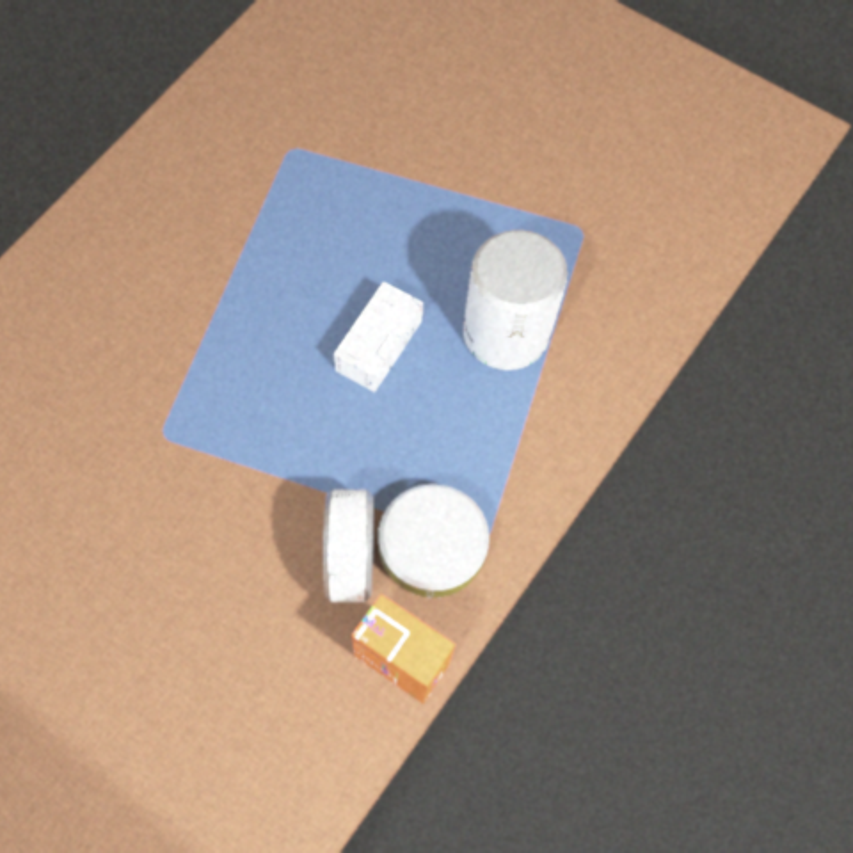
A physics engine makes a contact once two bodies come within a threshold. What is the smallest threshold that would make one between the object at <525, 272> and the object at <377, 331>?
0.037 m
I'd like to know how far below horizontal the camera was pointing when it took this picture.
68°
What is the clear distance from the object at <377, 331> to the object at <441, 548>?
0.102 m
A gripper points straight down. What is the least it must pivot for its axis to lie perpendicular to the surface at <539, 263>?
0°
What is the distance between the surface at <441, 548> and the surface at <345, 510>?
0.088 m
